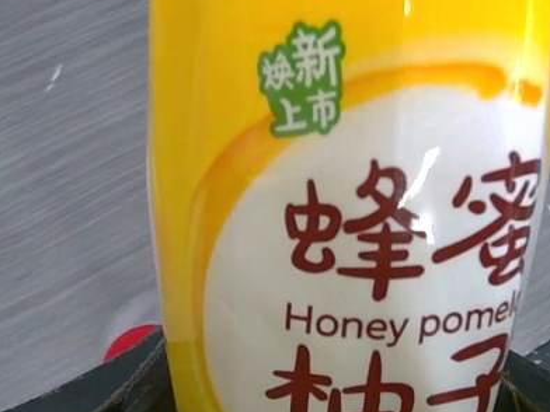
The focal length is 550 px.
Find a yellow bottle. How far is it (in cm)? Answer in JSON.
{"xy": [358, 65], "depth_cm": 6.5}
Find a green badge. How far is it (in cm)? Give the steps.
Pixel: (299, 72)
Opposite edges: (300, 23), (305, 133)
Size in the image = sqrt((305 - 300)^2 + (133 - 23)^2) = 110 px
True size ≈ 1.3 cm
Depth = focal length * true size / size in the image = 550 * 1.3 / 110 = 6.5 cm
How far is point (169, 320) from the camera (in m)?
0.09
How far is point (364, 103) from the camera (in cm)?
6.6
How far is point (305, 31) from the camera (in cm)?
6.4
